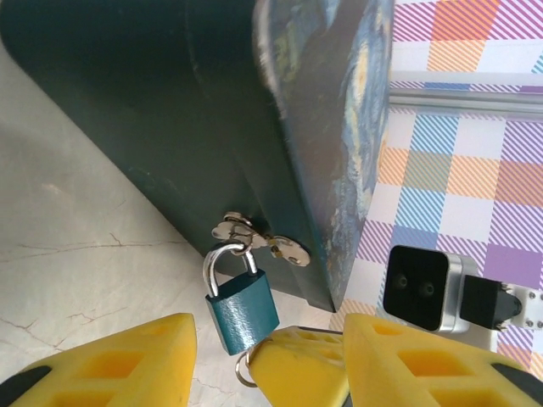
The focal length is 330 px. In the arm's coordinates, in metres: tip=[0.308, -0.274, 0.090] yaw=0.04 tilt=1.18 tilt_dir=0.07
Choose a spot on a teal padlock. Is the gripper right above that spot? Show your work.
Teal padlock: pixel (242, 309)
Where the gripper would land: (87, 274)
Gap right in the picture ~ 0.018 m
Gap up in the picture ~ -0.014 m
Picture right, in the arm's axes = (cos(yaw), sin(yaw)) = (cos(0.04), sin(0.04)) = (0.999, 0.040)
Picture up, in the arm's axes = (-sin(yaw), cos(yaw)) = (-0.040, 0.999)
Move = gap right * picture right + gap up * picture up = 0.018 * (0.999, 0.040) + (-0.014) * (-0.040, 0.999) = (0.019, -0.013) m
New position = tip + move = (0.308, -0.274) + (0.019, -0.013) = (0.327, -0.287) m
Distance to move = sqrt(0.019**2 + (-0.013)**2) = 0.023 m
Lined up (within 0.02 m)? 0.023 >= 0.02, so no
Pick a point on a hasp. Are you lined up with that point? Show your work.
Hasp: pixel (254, 237)
Where the gripper would land: (87, 274)
Gap right in the picture ~ 0.029 m
Gap up in the picture ~ 0.010 m
Picture right, in the arm's axes = (cos(yaw), sin(yaw)) = (cos(0.04), sin(0.04)) = (0.999, 0.040)
Picture up, in the arm's axes = (-sin(yaw), cos(yaw)) = (-0.040, 0.999)
Move = gap right * picture right + gap up * picture up = 0.029 * (0.999, 0.040) + 0.010 * (-0.040, 0.999) = (0.029, 0.011) m
New position = tip + move = (0.308, -0.274) + (0.029, 0.011) = (0.337, -0.263) m
Distance to move = sqrt(0.029**2 + 0.011**2) = 0.031 m
Lined up (within 0.02 m)? 0.031 >= 0.02, so no
